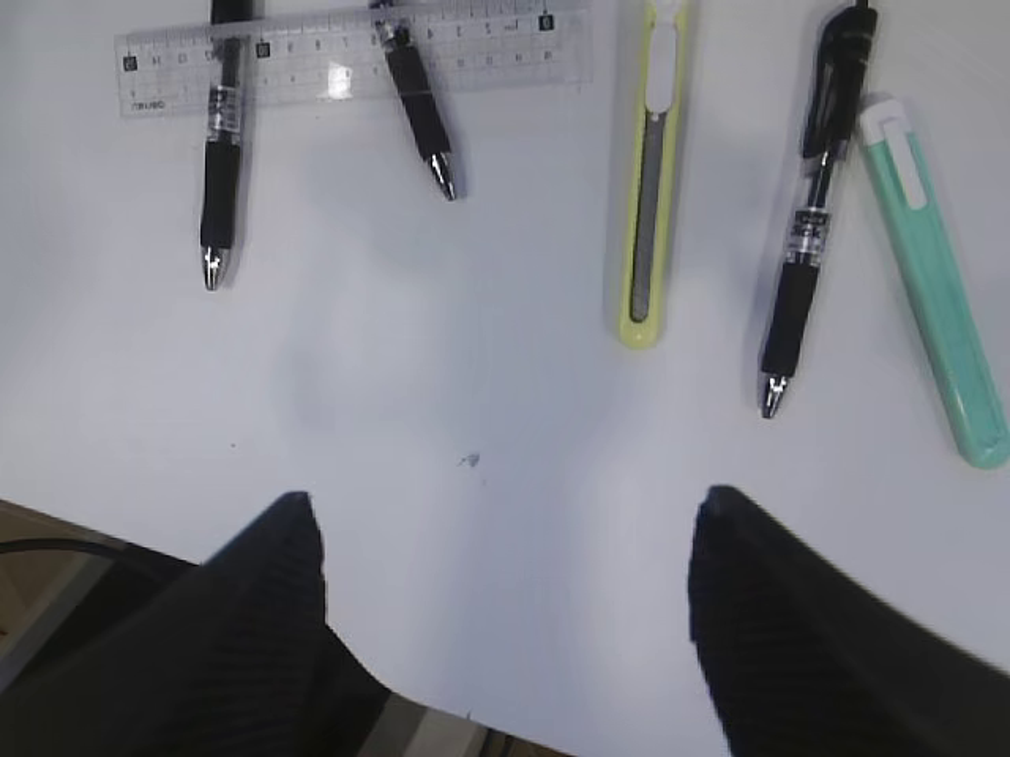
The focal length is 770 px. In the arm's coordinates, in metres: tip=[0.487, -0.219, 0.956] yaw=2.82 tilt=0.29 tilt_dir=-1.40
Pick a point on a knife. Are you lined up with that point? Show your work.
Knife: pixel (650, 188)
Spot straight below the gripper: (555, 344)
Offset right in the picture ≈ 0.032 m
Offset up in the picture ≈ 0.055 m
Picture right, in the arm's axes = (cos(yaw), sin(yaw)) = (cos(2.82), sin(2.82)) = (-0.949, 0.316)
Picture up, in the arm's axes = (-sin(yaw), cos(yaw)) = (-0.316, -0.949)
Move = offset right × picture right + offset up × picture up = 0.032 × (-0.949, 0.316) + 0.055 × (-0.316, -0.949) = (-0.048, -0.042) m
New position = tip + move = (0.487, -0.219) + (-0.048, -0.042) = (0.439, -0.261) m
Distance to move = √((-0.048)² + (-0.042)²) = 0.064 m
Lined up (within 0.02 m)? 0.064 ≥ 0.02, so no
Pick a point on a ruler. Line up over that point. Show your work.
Ruler: pixel (347, 54)
Spot straight below the gripper: (555, 344)
Offset right in the picture ≈ -0.074 m
Offset up in the picture ≈ 0.102 m
Picture right, in the arm's axes = (cos(yaw), sin(yaw)) = (cos(2.82), sin(2.82)) = (-0.949, 0.316)
Picture up, in the arm's axes = (-sin(yaw), cos(yaw)) = (-0.316, -0.949)
Move = offset right × picture right + offset up × picture up = -0.074 × (-0.949, 0.316) + 0.102 × (-0.316, -0.949) = (0.038, -0.120) m
New position = tip + move = (0.487, -0.219) + (0.038, -0.120) = (0.525, -0.339) m
Distance to move = √(0.038² + (-0.120)²) = 0.126 m
Already lined up (within 0.02 m)? 0.126 ≥ 0.02, so no
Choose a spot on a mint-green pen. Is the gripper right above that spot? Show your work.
Mint-green pen: pixel (935, 284)
Spot straight below the gripper: (555, 344)
Offset right in the picture ≈ 0.124 m
Offset up in the picture ≈ 0.023 m
Picture right, in the arm's axes = (cos(yaw), sin(yaw)) = (cos(2.82), sin(2.82)) = (-0.949, 0.316)
Picture up, in the arm's axes = (-sin(yaw), cos(yaw)) = (-0.316, -0.949)
Move = offset right × picture right + offset up × picture up = 0.124 × (-0.949, 0.316) + 0.023 × (-0.316, -0.949) = (-0.125, 0.017) m
New position = tip + move = (0.487, -0.219) + (-0.125, 0.017) = (0.362, -0.202) m
Distance to move = √((-0.125)² + 0.017²) = 0.126 m
Lined up (within 0.02 m)? 0.126 ≥ 0.02, so no
